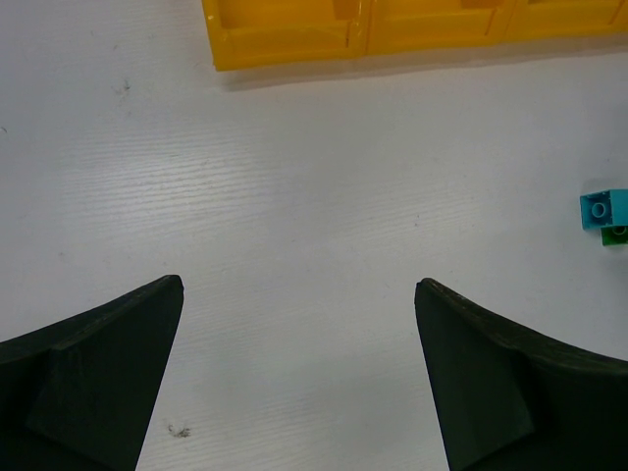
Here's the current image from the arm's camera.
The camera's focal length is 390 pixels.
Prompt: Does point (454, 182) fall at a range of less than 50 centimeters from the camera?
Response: Yes.

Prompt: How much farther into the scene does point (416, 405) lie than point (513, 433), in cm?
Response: 23.8

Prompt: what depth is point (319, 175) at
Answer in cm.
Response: 31.9

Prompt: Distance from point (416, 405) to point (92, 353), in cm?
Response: 28.6

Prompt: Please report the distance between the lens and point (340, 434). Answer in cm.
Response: 30.4

